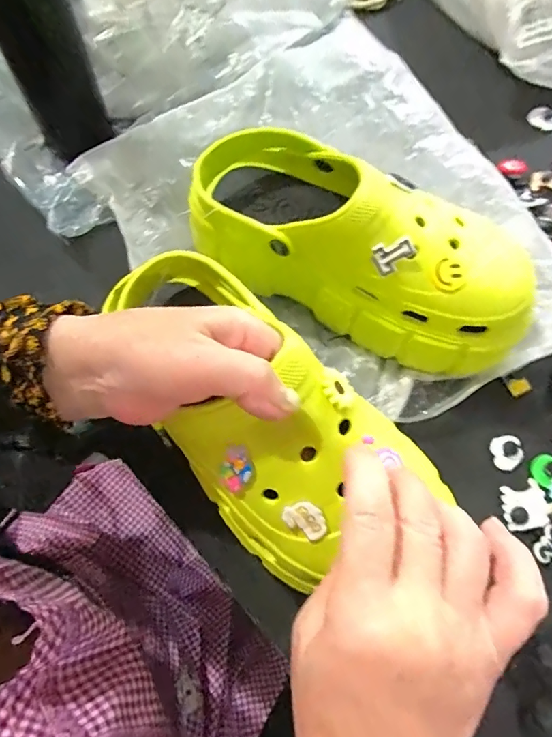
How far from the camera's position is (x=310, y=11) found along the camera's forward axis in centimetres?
46.4

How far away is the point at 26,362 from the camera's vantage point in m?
0.230

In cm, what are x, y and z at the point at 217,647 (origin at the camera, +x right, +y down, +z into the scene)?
(-6.6, 31.0, 52.6)

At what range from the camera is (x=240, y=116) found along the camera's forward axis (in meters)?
0.414

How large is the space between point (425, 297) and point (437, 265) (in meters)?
0.021

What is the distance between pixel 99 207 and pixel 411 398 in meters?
0.307

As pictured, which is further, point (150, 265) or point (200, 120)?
point (200, 120)

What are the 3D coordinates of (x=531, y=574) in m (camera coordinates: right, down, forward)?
(0.101, 0.082, 0.188)

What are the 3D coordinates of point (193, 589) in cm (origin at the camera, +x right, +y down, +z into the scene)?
(-9.7, 26.1, 55.9)

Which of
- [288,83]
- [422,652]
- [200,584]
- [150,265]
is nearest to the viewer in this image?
[422,652]

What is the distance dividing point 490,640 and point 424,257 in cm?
20.6

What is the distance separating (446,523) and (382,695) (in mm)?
67

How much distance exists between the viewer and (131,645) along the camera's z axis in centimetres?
31.0

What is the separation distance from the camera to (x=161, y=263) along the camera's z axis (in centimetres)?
28.7

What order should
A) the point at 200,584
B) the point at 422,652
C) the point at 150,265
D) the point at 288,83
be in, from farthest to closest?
the point at 200,584
the point at 288,83
the point at 150,265
the point at 422,652

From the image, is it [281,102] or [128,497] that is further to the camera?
[128,497]

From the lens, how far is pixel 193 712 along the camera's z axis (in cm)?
45.6

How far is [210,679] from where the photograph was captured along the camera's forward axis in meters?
0.495

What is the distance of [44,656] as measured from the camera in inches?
9.37

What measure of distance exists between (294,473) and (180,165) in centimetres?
28.4

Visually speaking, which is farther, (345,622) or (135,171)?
(135,171)

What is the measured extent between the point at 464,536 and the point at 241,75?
0.429 meters

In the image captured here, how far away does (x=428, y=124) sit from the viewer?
402mm
